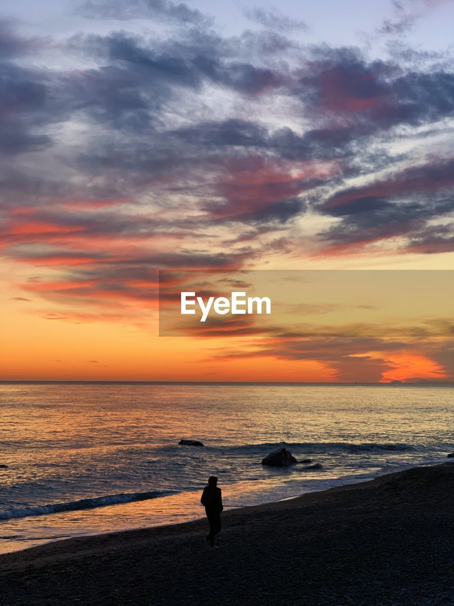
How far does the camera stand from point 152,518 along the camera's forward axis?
1088 inches

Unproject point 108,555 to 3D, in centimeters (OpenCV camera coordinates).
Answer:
(-408, 870, 1828)

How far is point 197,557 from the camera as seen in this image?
55.2ft

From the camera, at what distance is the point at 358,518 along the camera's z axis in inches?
833

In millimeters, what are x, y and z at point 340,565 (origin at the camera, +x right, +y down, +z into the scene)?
(3102, 7166, 14469)

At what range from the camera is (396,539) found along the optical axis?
16.9 meters

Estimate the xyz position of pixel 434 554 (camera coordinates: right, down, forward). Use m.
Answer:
(5.90, 7.15, 15.09)

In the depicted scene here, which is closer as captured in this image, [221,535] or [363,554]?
[363,554]

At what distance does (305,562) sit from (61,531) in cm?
1441

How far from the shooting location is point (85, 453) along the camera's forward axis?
180 feet

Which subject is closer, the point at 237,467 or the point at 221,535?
the point at 221,535

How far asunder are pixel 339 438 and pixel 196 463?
2912cm

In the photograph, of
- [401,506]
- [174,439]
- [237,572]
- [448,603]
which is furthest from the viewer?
[174,439]

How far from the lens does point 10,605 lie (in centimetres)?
1347

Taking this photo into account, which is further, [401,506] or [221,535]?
[401,506]

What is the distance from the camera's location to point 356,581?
1310 cm

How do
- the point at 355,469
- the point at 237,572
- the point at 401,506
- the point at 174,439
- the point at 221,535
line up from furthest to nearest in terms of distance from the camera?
1. the point at 174,439
2. the point at 355,469
3. the point at 401,506
4. the point at 221,535
5. the point at 237,572

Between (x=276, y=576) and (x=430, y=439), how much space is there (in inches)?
2498

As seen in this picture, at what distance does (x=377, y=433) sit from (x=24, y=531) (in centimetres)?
6271

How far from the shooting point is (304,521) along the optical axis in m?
22.2

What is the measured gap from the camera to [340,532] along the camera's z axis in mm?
18391

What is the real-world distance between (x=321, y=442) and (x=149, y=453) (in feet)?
75.6

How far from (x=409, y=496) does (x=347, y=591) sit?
52.7ft
